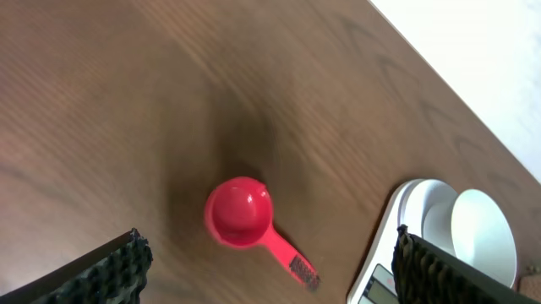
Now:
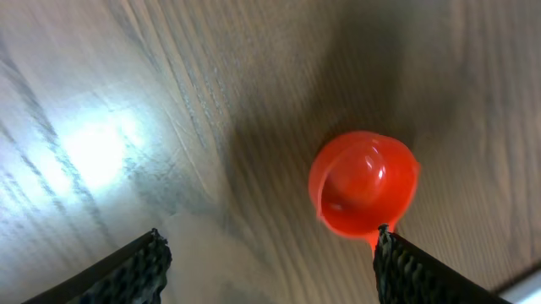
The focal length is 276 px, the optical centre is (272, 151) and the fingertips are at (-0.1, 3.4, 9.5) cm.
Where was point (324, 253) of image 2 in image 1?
[245, 272]
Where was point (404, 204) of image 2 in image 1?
[270, 218]
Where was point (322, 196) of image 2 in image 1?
[217, 226]
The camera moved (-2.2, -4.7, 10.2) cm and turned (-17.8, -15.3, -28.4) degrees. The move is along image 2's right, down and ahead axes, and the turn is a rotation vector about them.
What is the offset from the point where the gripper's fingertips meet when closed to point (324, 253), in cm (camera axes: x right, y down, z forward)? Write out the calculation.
Match in image 1: (245, 272)
Lens distortion: small
With the camera's turn undone = (245, 272) rotated by (17.8, 15.3, 28.4) degrees = (286, 174)
Shift in y = 174 − 253 = -79 px
Pixels from centre = 174 − 151 = 23 px
Depth = (focal length × move down − pixels from centre × move ahead) / shift = (276 × (-4.7) − 23 × 10.2) / (-79) = (-1297.2 − 234.6) / (-79) = -1531.8 / (-79) = 19.4 cm
Right of the camera = (x − centre x) × depth / focal length = (324 − 272) × 19.4 / 276 = 3.7 cm
Down from the camera = (y − centre y) × depth / focal length = (253 − 151) × 19.4 / 276 = 7.2 cm
Offset = (right, down, depth) − fingertips = (3.7, 7.2, 19.4) − (-0.1, 3.4, 9.5) = (3.8, 3.8, 9.9) cm
Would closing now pinch that exact spot? no
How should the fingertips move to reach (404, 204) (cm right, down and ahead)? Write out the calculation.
Match in image 1: (270, 218)
Lens distortion: small
With the camera's turn undone = (270, 218) rotated by (17.8, 15.3, 28.4) degrees = (331, 144)
Shift in x = 331 − 404 = -73 px
Pixels from centre = 331 − 272 = 59 px
Depth = (focal length × move right − pixels from centre × move ahead) / shift = (276 × (-2.2) − 59 × 10.2) / (-73) = (-607.2 − 601.8) / (-73) = -1209 / (-73) = 16.6 cm
Right of the camera = (x − centre x) × depth / focal length = (404 − 272) × 16.6 / 276 = 7.9 cm
Down from the camera = (y − centre y) × depth / focal length = (204 − 151) × 16.6 / 276 = 3.2 cm
Offset = (right, down, depth) − fingertips = (7.9, 3.2, 16.6) − (-0.1, 3.4, 9.5) = (8.0, -0.2, 7.1) cm
Would closing now pinch that exact spot? no
